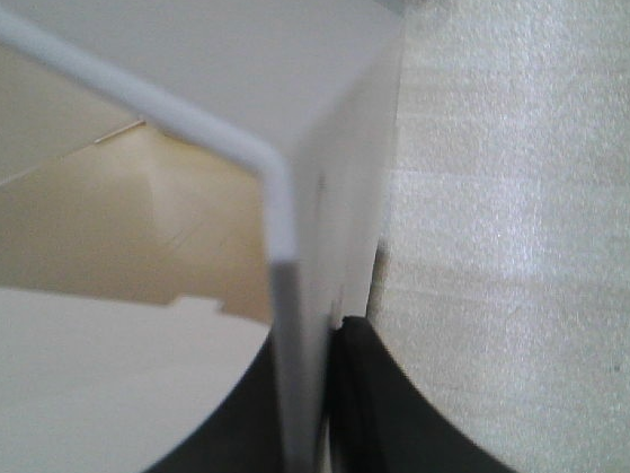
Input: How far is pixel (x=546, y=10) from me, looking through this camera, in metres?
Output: The camera is 0.668 meters from pixel (x=546, y=10).
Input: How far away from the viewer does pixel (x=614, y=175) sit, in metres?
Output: The camera is 0.671 meters from pixel (x=614, y=175).
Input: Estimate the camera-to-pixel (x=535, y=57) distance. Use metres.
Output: 0.680 meters or so.
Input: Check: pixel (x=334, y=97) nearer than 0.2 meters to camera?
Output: yes
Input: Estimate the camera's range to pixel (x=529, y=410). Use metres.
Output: It's roughly 0.735 meters from the lens.
